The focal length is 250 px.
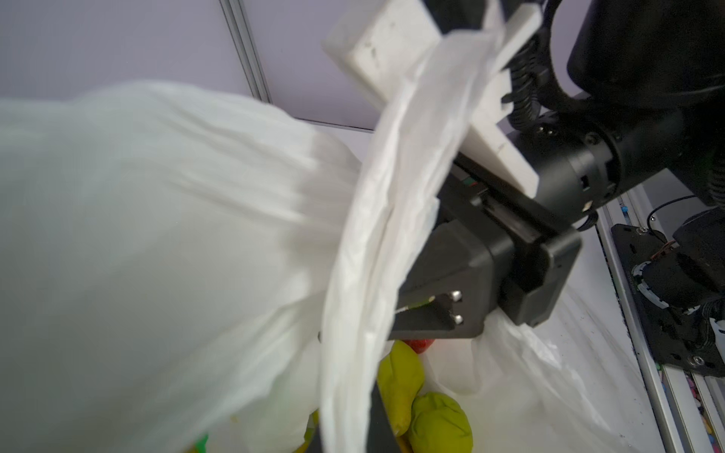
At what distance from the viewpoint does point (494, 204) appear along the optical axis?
10.4 centimetres

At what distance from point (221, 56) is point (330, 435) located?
64.4 cm

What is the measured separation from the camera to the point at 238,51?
55.5 centimetres

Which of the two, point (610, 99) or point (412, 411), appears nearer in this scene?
point (610, 99)

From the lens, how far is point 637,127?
11.2cm

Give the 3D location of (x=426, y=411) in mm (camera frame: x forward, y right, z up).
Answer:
(256, 71, -177)

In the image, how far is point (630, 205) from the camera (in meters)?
0.446

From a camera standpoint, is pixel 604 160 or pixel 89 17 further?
pixel 89 17

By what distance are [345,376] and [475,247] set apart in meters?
0.059

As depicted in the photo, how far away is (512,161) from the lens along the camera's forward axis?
0.299ft

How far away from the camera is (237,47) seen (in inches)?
21.61

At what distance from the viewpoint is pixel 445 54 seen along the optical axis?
6.1 centimetres

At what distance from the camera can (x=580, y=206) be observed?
12.0cm

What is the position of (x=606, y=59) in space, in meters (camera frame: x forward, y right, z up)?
(0.107, 0.106, 0.065)

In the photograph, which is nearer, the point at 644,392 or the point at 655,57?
the point at 655,57

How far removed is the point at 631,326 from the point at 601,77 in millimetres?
400

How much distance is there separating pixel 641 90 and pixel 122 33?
53.6 centimetres
